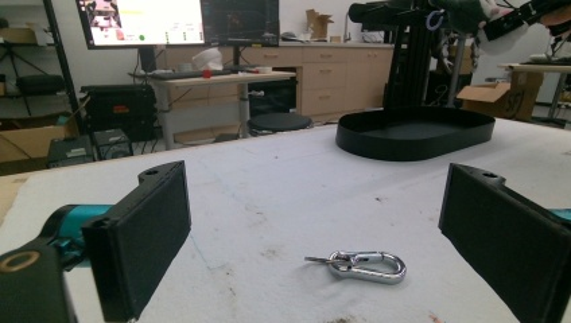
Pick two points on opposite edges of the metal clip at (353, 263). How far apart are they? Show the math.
Real size ~ 6.5 cm
Opposite edges: (305, 257), (406, 270)
Size in pixels = sqrt((406 - 305)**2 + (270 - 257)**2) = 102 px
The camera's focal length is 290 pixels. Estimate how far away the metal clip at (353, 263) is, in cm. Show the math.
Depth = focal length * real size / size in pixels = 290 * 6.5 / 102 = 18.5 cm
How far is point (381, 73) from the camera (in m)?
3.27
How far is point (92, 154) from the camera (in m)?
1.25
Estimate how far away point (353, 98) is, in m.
3.20
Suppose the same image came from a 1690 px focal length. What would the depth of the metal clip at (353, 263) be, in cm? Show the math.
Depth = focal length * real size / size in pixels = 1690 * 6.5 / 102 = 107.7 cm
